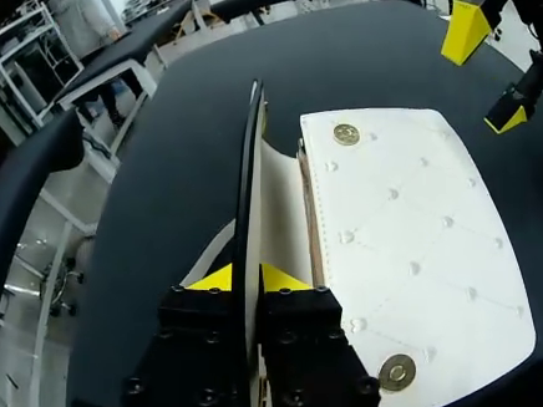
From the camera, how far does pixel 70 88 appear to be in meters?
1.091

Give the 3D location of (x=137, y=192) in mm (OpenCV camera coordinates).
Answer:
(-182, -12, 328)

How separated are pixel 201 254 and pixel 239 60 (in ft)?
1.370

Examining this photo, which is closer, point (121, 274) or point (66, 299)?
point (121, 274)

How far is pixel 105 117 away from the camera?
262.1 cm

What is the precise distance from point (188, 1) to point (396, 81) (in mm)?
2392

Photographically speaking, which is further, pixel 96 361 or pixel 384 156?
pixel 96 361

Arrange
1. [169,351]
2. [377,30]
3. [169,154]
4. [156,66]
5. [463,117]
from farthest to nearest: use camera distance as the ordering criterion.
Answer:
[156,66] > [377,30] > [169,154] > [463,117] > [169,351]

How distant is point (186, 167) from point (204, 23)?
4772 mm

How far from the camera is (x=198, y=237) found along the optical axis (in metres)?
0.259

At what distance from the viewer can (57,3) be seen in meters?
2.089

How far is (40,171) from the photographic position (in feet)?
1.963

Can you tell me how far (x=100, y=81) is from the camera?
1.089m

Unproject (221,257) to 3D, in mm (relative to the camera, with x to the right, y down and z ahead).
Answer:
(-46, 50, 237)

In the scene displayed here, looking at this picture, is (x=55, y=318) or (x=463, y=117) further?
(x=55, y=318)

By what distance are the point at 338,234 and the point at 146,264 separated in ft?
0.697

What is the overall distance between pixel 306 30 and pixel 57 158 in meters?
0.896

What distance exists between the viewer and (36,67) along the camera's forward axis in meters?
1.933

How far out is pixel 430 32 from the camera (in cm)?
36.9

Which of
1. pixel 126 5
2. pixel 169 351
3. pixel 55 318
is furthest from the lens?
pixel 126 5

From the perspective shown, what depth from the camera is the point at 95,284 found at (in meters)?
0.255

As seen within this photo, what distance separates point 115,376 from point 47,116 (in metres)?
3.336

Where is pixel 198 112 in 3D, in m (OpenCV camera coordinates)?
(-0.119, -0.148, 0.402)
